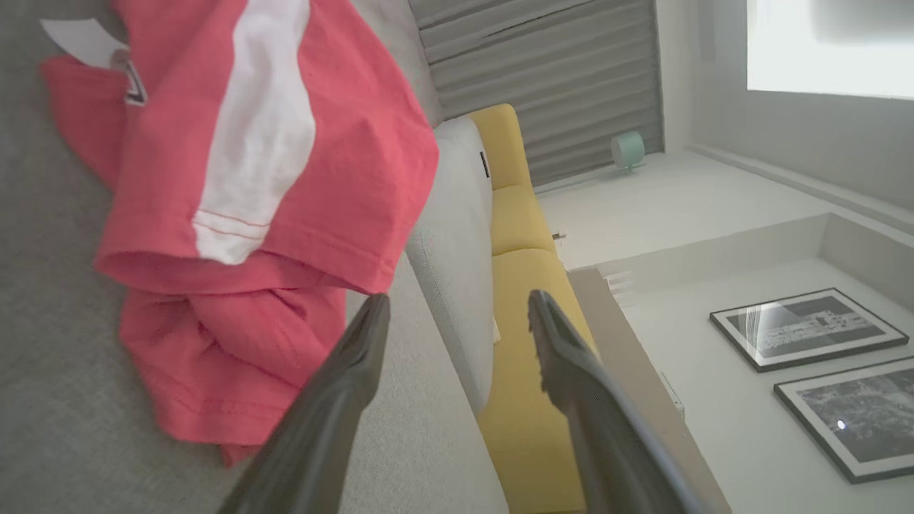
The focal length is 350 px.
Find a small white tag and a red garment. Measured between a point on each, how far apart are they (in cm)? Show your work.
Small white tag: pixel (81, 36), depth ≈ 11.6 cm
Red garment: pixel (268, 161), depth ≈ 13.3 cm
Gap across the image ≈ 7.6 cm
Depth gap = 13.3 - 11.6 = 1.7 cm
Total distance = √(gap across the image² + depth gap²) = √(7.6² + 1.7²) = 7.8 cm
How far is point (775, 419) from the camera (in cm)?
124.2
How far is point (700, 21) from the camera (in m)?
2.83
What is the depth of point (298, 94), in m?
0.14
